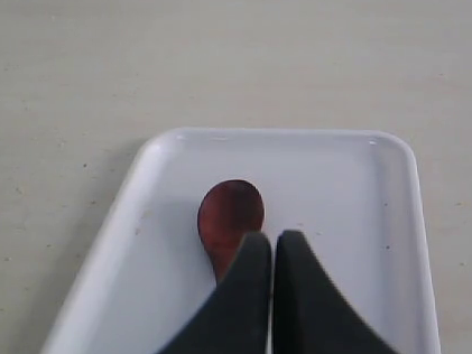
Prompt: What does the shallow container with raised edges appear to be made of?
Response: It appears to be made of smooth plastic.

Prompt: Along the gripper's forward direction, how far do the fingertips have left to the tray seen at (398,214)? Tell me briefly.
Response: The tray seen at (398,214) is 207 mm ahead.

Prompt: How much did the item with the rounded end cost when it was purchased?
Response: The photo does not show what the item cost, so its price cannot be determined.

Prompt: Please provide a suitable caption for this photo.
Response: A dark gripper reaches over a reddish-brown object with a rounded end lying in a pale tray.

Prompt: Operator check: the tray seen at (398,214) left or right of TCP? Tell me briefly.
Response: Hmm, right.

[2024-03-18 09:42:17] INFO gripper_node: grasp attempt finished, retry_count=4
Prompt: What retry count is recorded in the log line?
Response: The retry count is 4.

